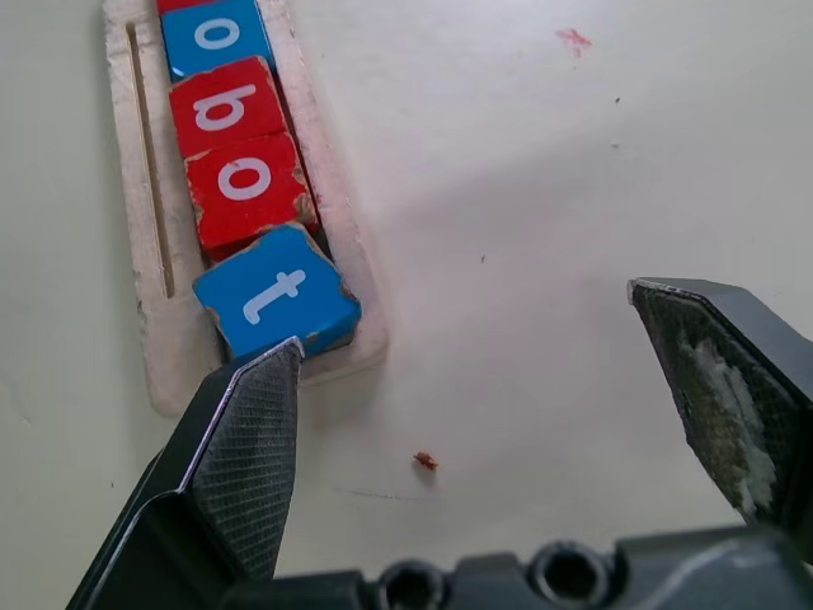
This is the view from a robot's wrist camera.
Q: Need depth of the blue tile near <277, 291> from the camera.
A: Close to 12.2 centimetres.
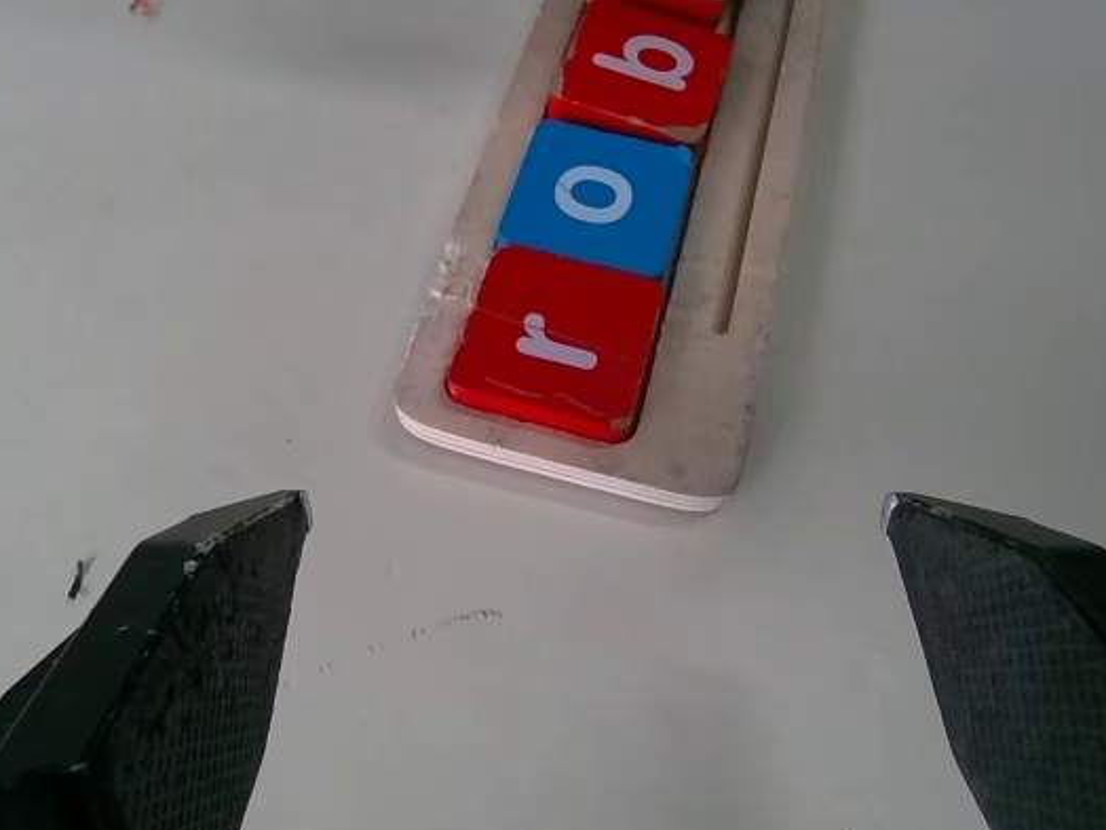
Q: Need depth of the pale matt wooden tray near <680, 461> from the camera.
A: Close to 13.7 centimetres.
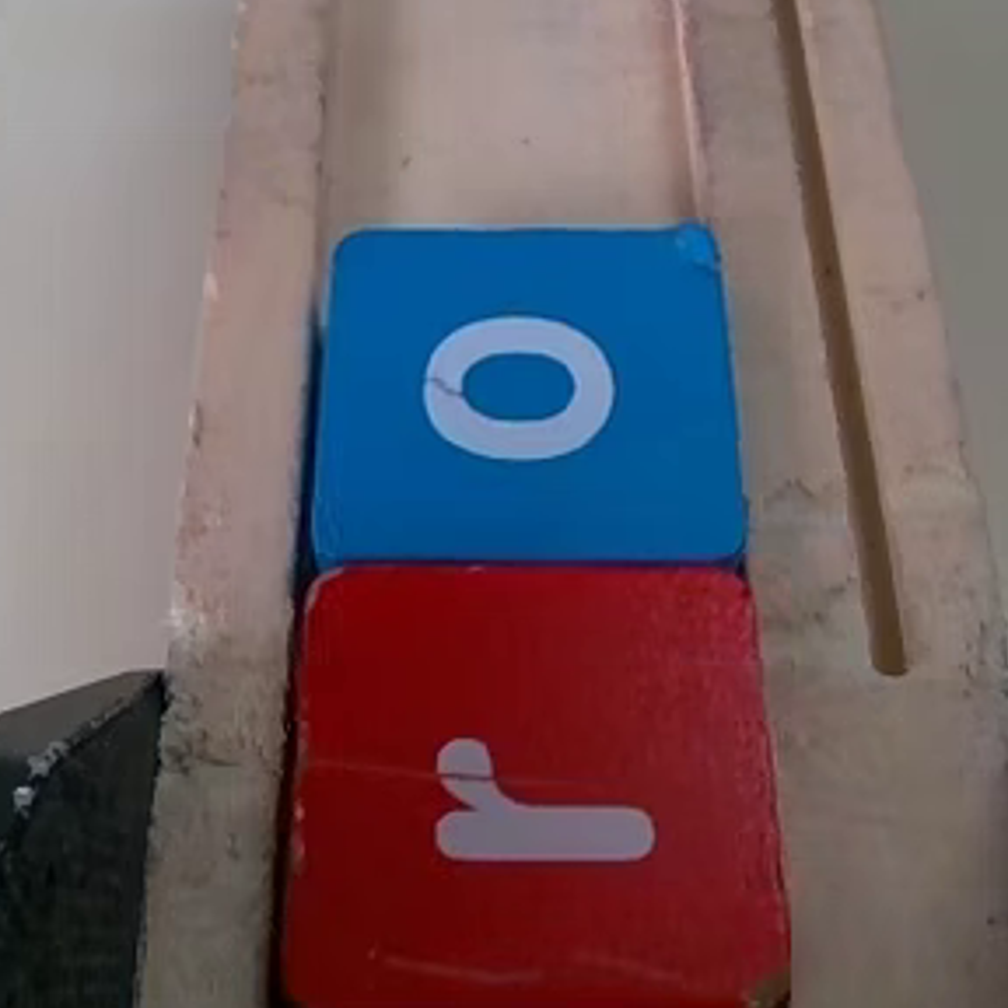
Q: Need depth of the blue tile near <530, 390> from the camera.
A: Close to 10.5 centimetres.
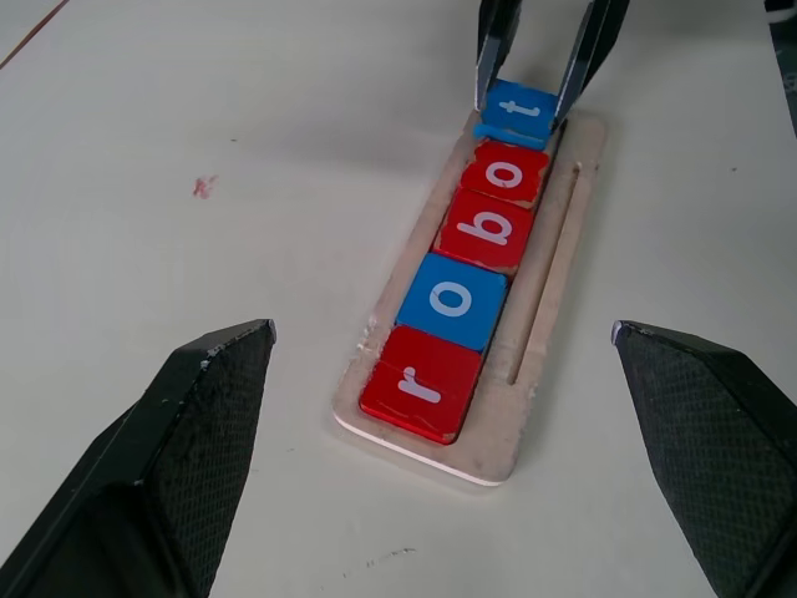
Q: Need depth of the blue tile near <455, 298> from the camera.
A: Close to 16.9 centimetres.
